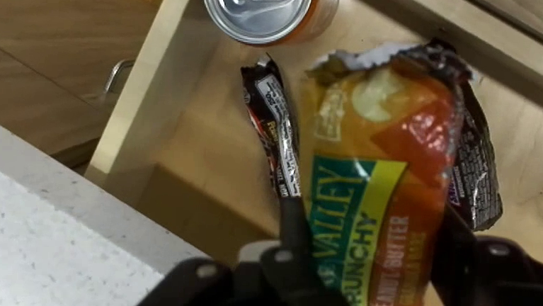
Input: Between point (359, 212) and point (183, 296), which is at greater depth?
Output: point (359, 212)
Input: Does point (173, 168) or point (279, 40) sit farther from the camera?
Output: point (173, 168)
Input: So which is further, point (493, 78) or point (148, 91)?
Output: point (493, 78)
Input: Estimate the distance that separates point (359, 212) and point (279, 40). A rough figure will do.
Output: 5 in
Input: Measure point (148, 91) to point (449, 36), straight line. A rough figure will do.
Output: 7 in
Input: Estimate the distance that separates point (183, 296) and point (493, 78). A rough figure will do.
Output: 11 in
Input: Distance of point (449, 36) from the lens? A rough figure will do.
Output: 13 in
